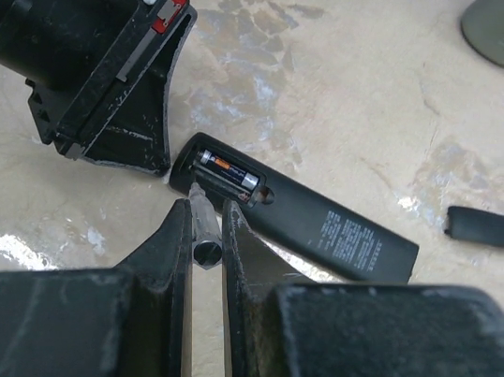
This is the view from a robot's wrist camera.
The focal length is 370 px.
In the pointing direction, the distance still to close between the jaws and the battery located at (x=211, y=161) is 8.5 cm.
